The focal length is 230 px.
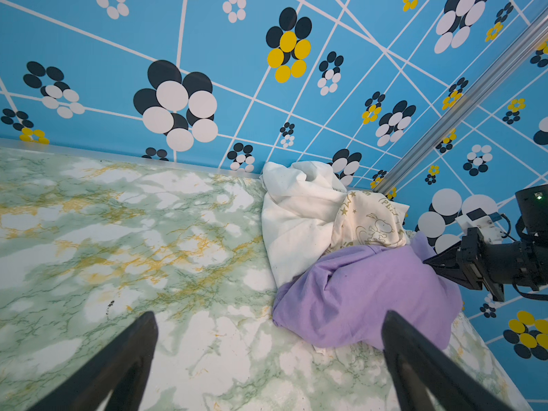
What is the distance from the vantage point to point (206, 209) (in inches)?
17.89

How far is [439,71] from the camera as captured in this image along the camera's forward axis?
56.8cm

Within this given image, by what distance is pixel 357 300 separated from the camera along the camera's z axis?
0.354 m

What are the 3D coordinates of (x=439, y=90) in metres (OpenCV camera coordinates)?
(0.446, -0.292, 0.614)

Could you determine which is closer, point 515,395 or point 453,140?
point 515,395

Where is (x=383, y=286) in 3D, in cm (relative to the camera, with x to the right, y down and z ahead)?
(17.0, 11.7, 37.0)

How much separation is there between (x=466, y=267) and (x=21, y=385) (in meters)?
0.565

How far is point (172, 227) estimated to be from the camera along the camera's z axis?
398 mm

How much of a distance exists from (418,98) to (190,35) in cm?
58.4

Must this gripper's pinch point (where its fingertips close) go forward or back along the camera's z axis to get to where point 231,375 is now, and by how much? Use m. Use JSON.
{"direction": "forward", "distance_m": 0.215}

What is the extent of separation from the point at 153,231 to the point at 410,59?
639mm

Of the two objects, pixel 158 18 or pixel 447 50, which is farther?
pixel 447 50

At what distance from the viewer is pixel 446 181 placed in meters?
0.715

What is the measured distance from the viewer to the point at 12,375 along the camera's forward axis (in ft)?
0.754

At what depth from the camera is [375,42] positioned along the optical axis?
18.20 inches

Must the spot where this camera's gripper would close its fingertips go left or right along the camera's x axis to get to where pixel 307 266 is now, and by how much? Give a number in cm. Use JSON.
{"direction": "right", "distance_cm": 6.2}

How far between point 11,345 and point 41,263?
0.084m

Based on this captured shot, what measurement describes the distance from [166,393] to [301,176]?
0.378 m

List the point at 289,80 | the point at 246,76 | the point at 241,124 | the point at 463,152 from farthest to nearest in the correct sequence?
the point at 463,152, the point at 241,124, the point at 289,80, the point at 246,76

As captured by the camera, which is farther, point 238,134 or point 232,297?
point 238,134

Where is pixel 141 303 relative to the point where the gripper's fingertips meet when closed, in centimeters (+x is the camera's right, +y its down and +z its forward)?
(-17.5, 7.8, 21.5)

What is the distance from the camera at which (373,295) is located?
0.365m

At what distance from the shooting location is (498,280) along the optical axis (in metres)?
0.362

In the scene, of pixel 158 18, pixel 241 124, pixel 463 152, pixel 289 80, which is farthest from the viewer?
pixel 463 152

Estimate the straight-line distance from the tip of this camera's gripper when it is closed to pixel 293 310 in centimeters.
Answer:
28.6

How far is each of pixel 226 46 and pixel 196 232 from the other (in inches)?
12.27

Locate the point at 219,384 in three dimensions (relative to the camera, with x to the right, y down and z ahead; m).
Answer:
(-0.069, 0.210, 0.301)
